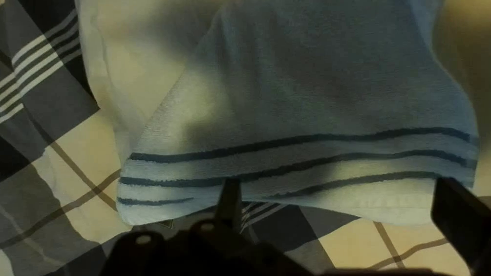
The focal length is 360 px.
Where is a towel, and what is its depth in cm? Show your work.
Location: (316, 109)
Opposite edges: (165, 95), (466, 95)
Apparent size = 466 - 165 = 301 px
Actual size ~ 24.9 cm
Distance from the camera = focal length * actual size / apparent size = 360 * 24.9 / 301 = 29.8 cm
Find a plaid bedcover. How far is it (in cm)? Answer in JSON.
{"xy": [40, 226], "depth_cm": 48.4}
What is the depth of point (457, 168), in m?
0.302
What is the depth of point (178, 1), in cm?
29.6
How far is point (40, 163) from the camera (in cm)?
44.8
